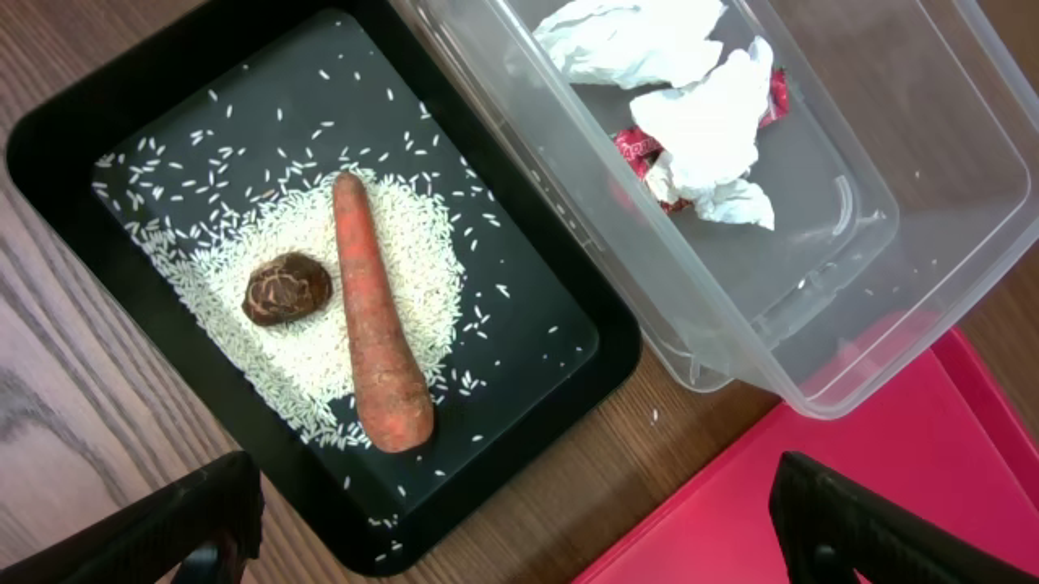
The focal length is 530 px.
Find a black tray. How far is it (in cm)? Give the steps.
Pixel: (142, 98)
Edge pixels: (153, 37), (521, 465)
Apparent size = sqrt((521 - 153)**2 + (465 - 37)**2) = 564 px
Real size ~ 27.0 cm
Distance from the camera = focal length * real size / apparent size = 530 * 27.0 / 564 = 25.4 cm
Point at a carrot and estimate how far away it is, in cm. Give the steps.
Pixel: (395, 403)
Edge pixels: (334, 215), (407, 447)
Apparent size = sqrt((407 - 334)**2 + (447 - 215)**2) = 243 px
Real size ~ 12.2 cm
Distance from the camera = focal length * real size / apparent size = 530 * 12.2 / 243 = 26.6 cm
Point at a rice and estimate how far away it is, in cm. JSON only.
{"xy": [289, 357], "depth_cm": 27.8}
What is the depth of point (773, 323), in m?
0.323
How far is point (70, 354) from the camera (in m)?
0.265
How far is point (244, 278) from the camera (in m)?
0.276
